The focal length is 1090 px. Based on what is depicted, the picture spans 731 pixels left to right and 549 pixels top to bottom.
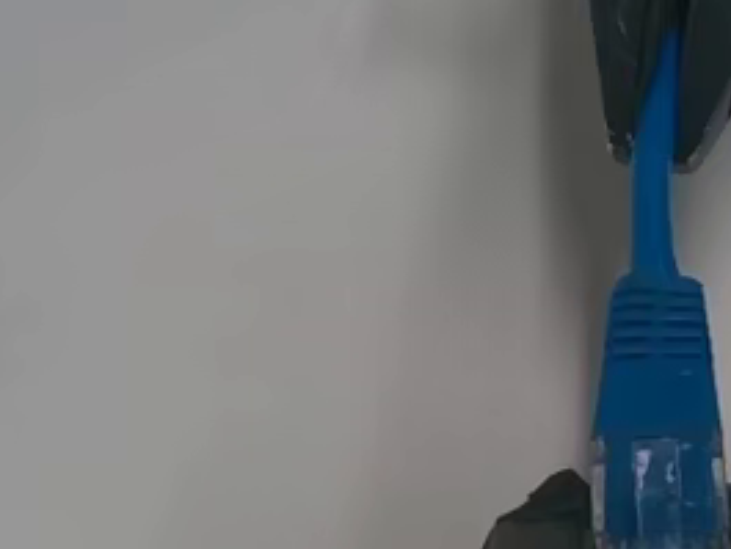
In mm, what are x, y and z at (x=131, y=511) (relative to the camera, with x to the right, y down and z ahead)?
(-33, 34, 161)

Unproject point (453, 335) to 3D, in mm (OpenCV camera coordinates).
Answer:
(13, 9, 167)

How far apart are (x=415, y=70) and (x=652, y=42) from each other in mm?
95

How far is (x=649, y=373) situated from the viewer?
9.8 centimetres

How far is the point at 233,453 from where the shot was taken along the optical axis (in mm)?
163

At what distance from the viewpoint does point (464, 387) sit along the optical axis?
0.525ft

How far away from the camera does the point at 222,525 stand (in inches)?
6.10

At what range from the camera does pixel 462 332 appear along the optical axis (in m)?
0.167

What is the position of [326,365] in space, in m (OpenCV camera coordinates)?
(-0.006, 0.014, 0.169)

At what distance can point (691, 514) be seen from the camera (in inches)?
3.41

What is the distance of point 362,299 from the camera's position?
6.95 inches

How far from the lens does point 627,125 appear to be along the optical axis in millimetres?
123

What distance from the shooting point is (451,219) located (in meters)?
0.184
